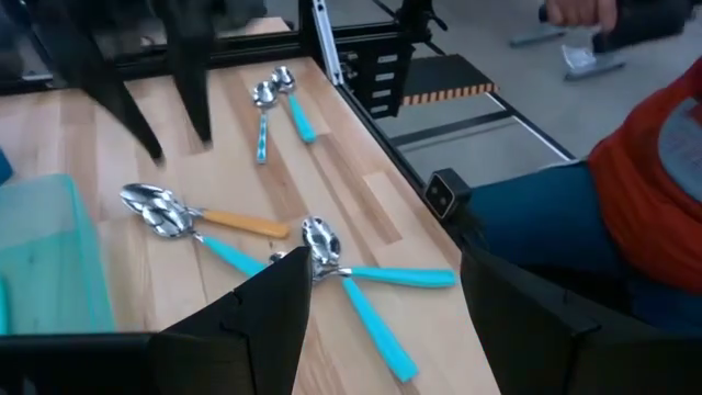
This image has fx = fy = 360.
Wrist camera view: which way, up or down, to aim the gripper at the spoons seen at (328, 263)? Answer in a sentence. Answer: To point right at the spoons seen at (328, 263), the image-frame shift for the gripper is down.
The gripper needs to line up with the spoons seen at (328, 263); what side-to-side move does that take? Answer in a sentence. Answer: Measured left/right from the fingertips, the spoons seen at (328, 263) sit 0.038 m left.
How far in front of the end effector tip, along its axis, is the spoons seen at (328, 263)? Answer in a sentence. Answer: The fingertips would draw even with the spoons seen at (328, 263) after a forward move of 0.229 m.
